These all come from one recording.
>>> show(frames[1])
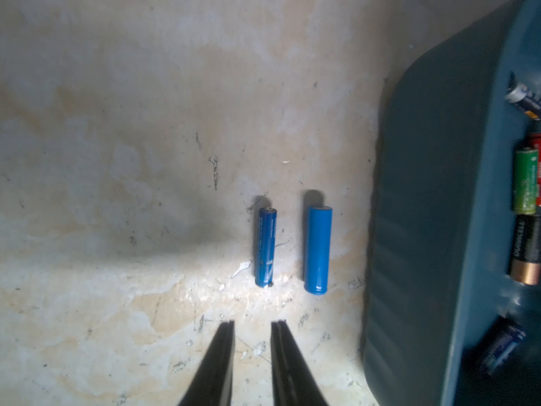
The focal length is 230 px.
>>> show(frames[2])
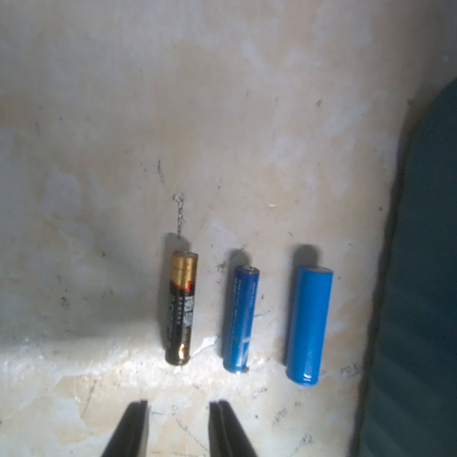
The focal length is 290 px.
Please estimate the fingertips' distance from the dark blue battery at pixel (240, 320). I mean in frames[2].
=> 40 mm
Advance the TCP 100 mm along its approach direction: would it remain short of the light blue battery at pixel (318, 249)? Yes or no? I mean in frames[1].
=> no
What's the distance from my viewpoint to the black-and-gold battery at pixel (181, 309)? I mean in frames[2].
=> 114 mm
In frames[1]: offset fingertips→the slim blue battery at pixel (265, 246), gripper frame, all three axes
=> right: 3 mm, up: 11 mm, forward: 40 mm
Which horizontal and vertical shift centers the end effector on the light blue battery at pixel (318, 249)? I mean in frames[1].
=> right: 33 mm, up: 8 mm
